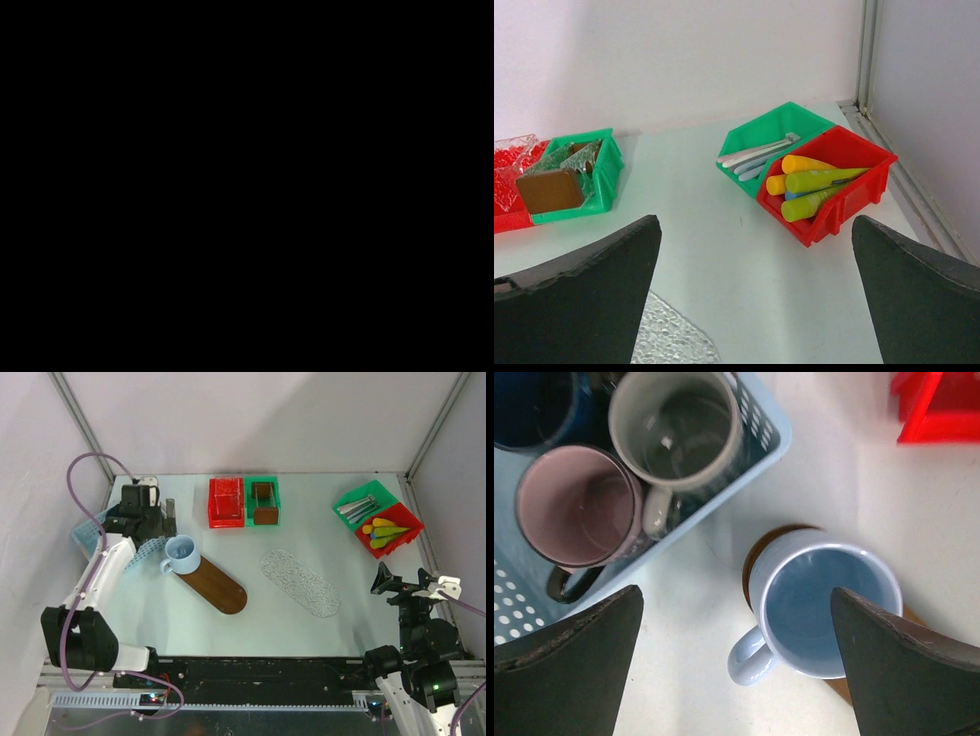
Is the distance from the camera to the green bin at (735, 137) smaller than the distance from the camera to the red bin at (860, 162)? Yes or no?
No.
Which object, the spot at pixel (514, 348) or the spot at pixel (544, 183), has more distance to the camera?
The spot at pixel (544, 183).
How far back from the lens is the spot at pixel (513, 83)?
68.4 cm.
How much further from the lens than the spot at pixel (776, 271) is the spot at pixel (718, 18)?
19.1 cm.
Tell me the distance from the camera to the spot at pixel (593, 218).
57.9 cm.
Estimate depth: the spot at pixel (933, 162).
51.8 cm.
Now find how far the spot at pixel (776, 271) is from the spot at pixel (593, 218).
33.8 cm.
Please give distance of the spot at pixel (718, 18) from the red bin at (860, 162).
38.8 cm.
